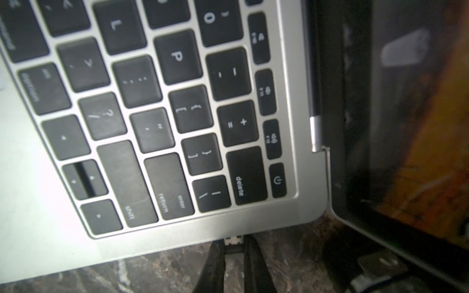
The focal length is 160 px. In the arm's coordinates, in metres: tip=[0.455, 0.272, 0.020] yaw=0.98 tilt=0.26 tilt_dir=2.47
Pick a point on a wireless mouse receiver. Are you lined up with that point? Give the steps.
Wireless mouse receiver: at (233, 241)
Going straight down, the gripper lands at: (233, 244)
Error right in the picture: about 0.000 m
Error up in the picture: about 0.005 m
Picture right, in the arm's axes = (cos(yaw), sin(yaw)) = (cos(0.98), sin(0.98)) = (0.557, 0.830)
Picture up, in the arm's axes = (-sin(yaw), cos(yaw)) = (-0.830, 0.557)
Move = error right * picture right + error up * picture up = 0.000 * (0.557, 0.830) + 0.005 * (-0.830, 0.557) = (-0.004, 0.003) m
New position = tip + move = (0.455, 0.272) + (-0.004, 0.003) = (0.451, 0.275) m
Length of the move = sqrt((-0.004)^2 + 0.003^2) = 0.005 m
Lined up (within 0.02 m)? 0.005 < 0.02, so yes
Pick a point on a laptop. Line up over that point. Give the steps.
Laptop: at (291, 211)
Going straight down, the gripper lands at: (233, 244)
Error right in the picture: about 0.030 m
Error up in the picture: about 0.024 m
Picture right, in the arm's axes = (cos(yaw), sin(yaw)) = (cos(0.98), sin(0.98)) = (0.557, 0.830)
Picture up, in the arm's axes = (-sin(yaw), cos(yaw)) = (-0.830, 0.557)
Move = error right * picture right + error up * picture up = 0.030 * (0.557, 0.830) + 0.024 * (-0.830, 0.557) = (-0.003, 0.038) m
New position = tip + move = (0.455, 0.272) + (-0.003, 0.038) = (0.452, 0.310) m
Length of the move = sqrt((-0.003)^2 + 0.038^2) = 0.038 m
Lined up before moving (within 0.02 m)? 0.038 >= 0.02, so no
